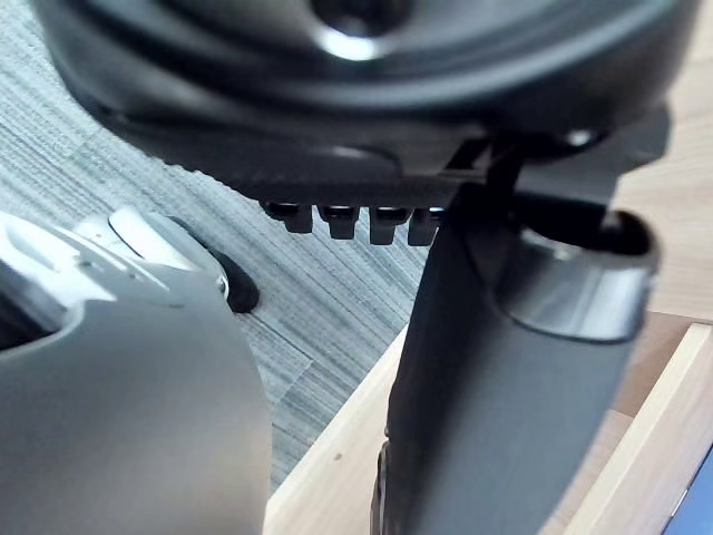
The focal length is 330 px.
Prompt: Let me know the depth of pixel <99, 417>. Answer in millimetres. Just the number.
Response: 86

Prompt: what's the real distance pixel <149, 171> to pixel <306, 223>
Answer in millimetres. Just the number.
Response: 500

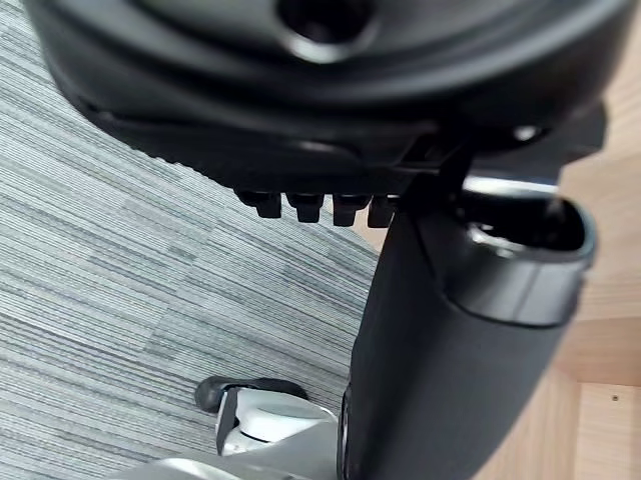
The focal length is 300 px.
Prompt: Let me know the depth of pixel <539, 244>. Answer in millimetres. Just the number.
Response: 47

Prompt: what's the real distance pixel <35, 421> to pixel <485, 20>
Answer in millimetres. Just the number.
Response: 649

